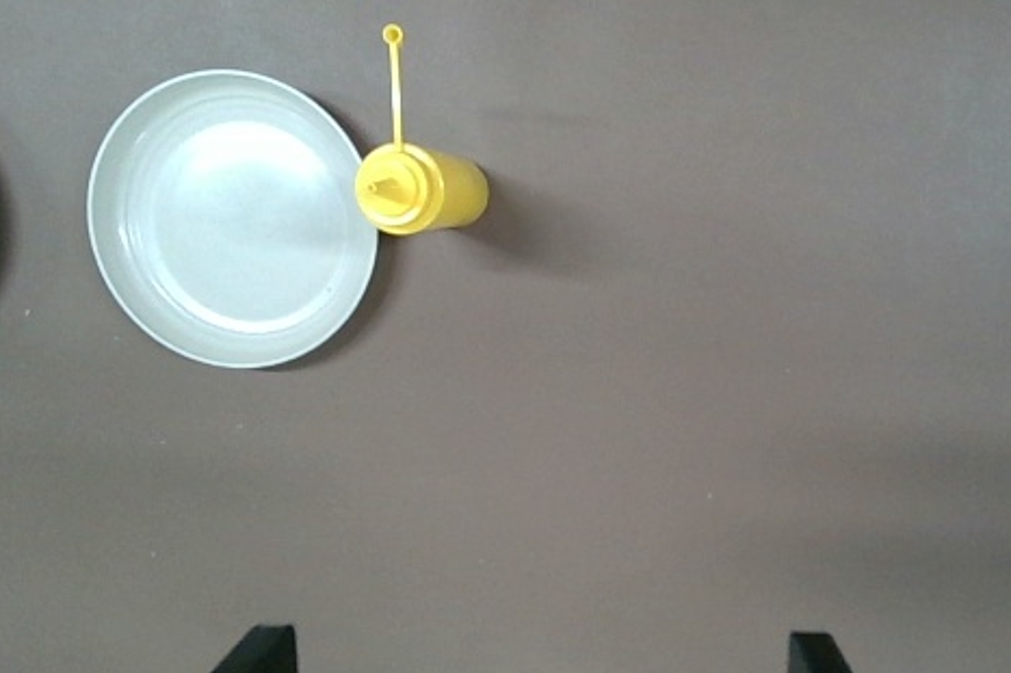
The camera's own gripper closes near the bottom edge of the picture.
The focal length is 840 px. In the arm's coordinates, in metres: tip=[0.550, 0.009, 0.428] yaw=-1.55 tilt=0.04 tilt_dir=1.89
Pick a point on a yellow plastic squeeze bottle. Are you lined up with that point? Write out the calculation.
Yellow plastic squeeze bottle: at (414, 189)
Going straight down, the gripper lands at: (608, 353)
Gap right in the picture ≈ -0.094 m
Gap up in the picture ≈ 0.106 m
Picture right, in the arm's axes = (cos(yaw), sin(yaw)) = (cos(-1.55), sin(-1.55)) = (0.021, -1.000)
Picture up, in the arm's axes = (-sin(yaw), cos(yaw)) = (1.000, 0.021)
Move = gap right × picture right + gap up × picture up = -0.094 × (0.021, -1.000) + 0.106 × (1.000, 0.021) = (0.104, 0.096) m
Goal = tip + move = (0.550, 0.009) + (0.104, 0.096) = (0.654, 0.105) m
Length of the move = √(0.104² + 0.096²) = 0.142 m
Lined up (within 0.02 m)? 0.142 ≥ 0.02, so no
